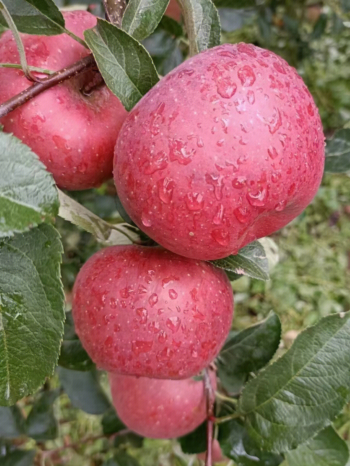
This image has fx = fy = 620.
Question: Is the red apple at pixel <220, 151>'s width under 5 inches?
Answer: Yes.

